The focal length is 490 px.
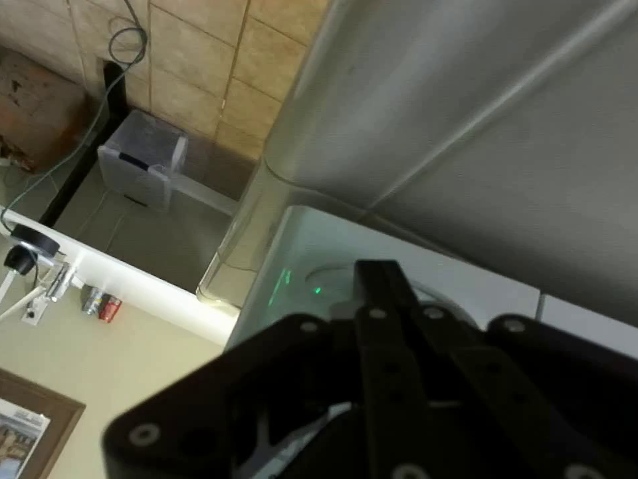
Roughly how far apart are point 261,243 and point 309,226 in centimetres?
10.6

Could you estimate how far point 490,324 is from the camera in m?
0.126

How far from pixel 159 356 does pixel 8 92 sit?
1418 millimetres

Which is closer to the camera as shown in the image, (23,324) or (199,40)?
(199,40)

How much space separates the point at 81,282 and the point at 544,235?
2476mm

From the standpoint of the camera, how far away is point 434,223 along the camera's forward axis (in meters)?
0.204

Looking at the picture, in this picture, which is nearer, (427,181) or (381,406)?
(381,406)

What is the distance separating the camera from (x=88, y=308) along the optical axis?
93.91 inches

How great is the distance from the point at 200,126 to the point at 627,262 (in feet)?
6.948

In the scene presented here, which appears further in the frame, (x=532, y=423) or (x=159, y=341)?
(x=159, y=341)

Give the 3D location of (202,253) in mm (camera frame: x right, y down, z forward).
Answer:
(-644, 75, 2648)

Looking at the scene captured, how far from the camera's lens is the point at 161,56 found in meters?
1.792

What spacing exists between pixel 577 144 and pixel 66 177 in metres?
2.537

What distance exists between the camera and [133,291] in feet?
6.685

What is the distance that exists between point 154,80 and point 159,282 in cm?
83.7

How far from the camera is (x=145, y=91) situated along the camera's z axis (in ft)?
6.680

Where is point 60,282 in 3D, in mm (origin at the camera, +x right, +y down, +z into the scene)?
(-1168, 194, 2128)

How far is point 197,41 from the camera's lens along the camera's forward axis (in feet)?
5.382

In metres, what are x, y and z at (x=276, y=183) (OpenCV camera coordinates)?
(-0.019, -0.024, 0.214)

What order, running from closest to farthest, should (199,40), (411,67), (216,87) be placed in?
(411,67), (199,40), (216,87)

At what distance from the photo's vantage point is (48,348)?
2286 millimetres

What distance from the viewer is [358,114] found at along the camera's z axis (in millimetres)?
156

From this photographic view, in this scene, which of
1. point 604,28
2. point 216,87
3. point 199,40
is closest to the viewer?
point 604,28
